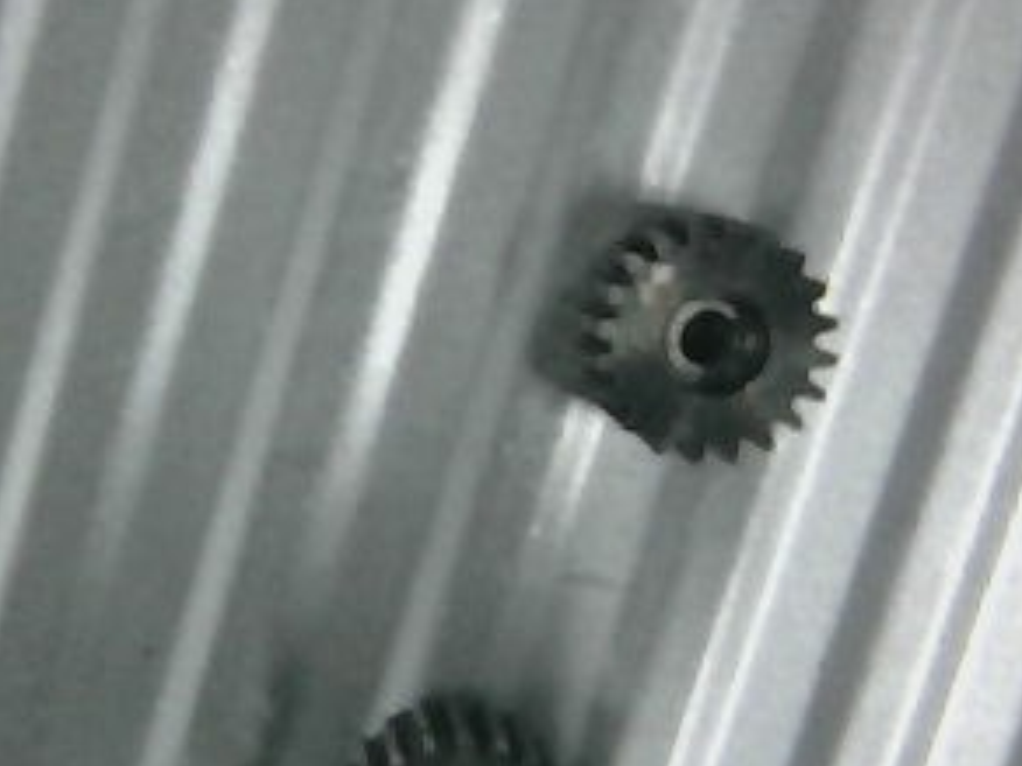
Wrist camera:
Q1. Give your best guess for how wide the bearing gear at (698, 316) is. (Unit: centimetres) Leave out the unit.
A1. 2.1

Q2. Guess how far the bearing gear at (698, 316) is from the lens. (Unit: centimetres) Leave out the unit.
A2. 14.1

